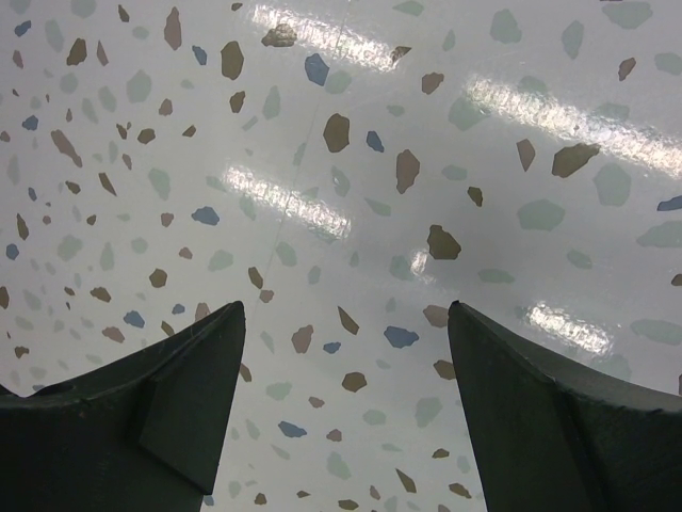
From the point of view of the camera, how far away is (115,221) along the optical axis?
277 mm

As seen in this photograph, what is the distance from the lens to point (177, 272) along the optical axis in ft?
0.885

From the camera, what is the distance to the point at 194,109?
23.7cm

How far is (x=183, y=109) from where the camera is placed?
9.43 inches

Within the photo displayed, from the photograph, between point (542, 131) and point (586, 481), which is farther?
point (542, 131)

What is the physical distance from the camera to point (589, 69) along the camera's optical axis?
0.172 meters

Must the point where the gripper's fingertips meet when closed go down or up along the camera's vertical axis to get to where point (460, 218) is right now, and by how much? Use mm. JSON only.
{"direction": "up", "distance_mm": 39}

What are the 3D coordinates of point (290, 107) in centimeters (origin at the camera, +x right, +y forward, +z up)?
(-3.1, 21.8, 8.1)

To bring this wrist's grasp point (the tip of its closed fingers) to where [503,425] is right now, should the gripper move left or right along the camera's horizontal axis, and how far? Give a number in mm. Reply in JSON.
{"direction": "right", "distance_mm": 37}

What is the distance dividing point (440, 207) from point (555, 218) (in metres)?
0.052

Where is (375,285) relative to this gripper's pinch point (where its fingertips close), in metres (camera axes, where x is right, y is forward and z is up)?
(0.015, 0.078, 0.006)

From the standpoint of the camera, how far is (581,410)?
2.53 inches

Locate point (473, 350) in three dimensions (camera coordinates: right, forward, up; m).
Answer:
(0.035, 0.120, -0.025)

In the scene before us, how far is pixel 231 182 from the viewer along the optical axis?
9.48 inches

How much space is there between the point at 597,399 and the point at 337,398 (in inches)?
8.01

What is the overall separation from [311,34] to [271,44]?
0.90 inches

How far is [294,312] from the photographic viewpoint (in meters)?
0.248

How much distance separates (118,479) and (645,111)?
21.2 cm

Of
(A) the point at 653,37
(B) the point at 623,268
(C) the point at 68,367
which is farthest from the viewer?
(C) the point at 68,367

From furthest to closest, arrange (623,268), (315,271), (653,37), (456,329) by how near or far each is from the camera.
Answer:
(315,271) > (623,268) > (653,37) > (456,329)

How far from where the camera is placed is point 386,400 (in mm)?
242

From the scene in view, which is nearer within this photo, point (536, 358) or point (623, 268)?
point (536, 358)

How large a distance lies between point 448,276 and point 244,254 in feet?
0.390

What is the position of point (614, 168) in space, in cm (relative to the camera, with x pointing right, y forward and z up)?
(11.4, 17.8, 4.1)

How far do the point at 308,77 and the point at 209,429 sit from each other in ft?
0.563

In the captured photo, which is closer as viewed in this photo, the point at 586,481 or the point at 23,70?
the point at 586,481

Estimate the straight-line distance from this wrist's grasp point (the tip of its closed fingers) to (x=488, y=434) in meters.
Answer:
0.062
